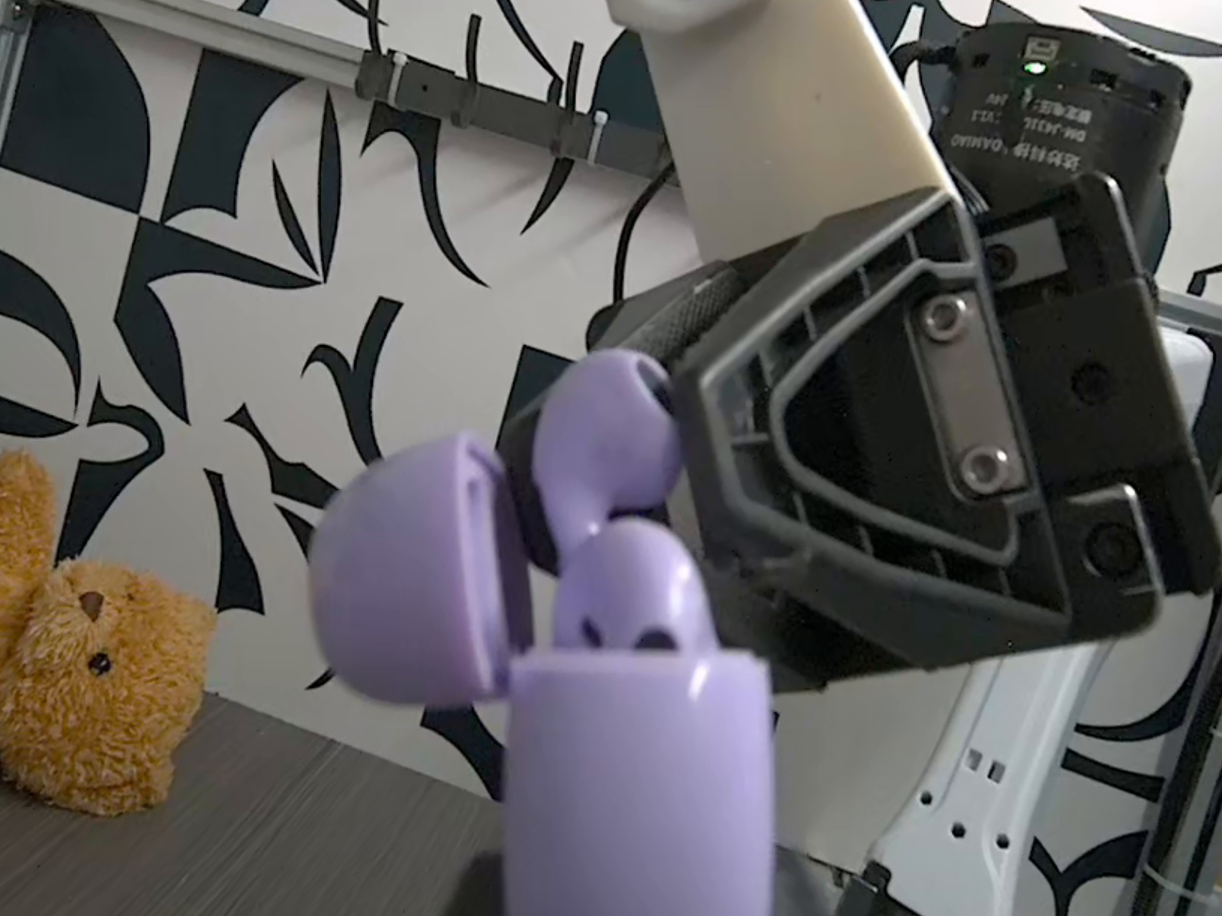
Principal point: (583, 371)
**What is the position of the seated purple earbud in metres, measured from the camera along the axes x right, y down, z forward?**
(0.000, 0.017, 0.073)

